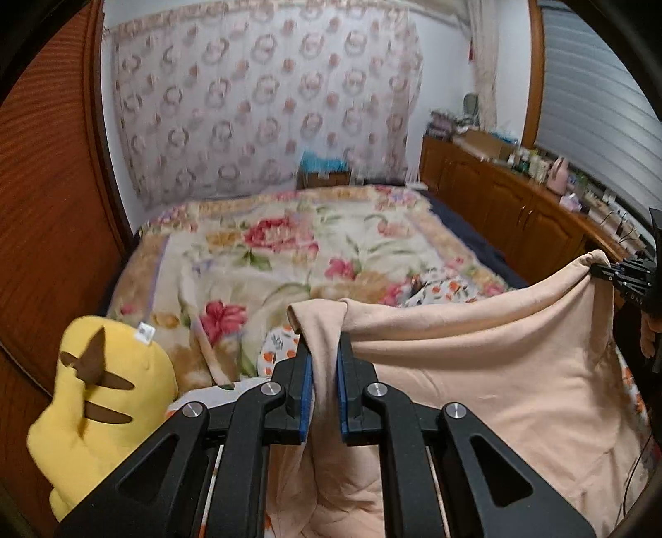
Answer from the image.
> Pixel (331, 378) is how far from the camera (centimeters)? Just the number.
9
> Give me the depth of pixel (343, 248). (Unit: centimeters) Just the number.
82
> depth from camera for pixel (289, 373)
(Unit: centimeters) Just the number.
9
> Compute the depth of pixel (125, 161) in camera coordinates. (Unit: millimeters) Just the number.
1216
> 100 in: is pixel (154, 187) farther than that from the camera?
No
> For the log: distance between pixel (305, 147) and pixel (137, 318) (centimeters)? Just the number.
151
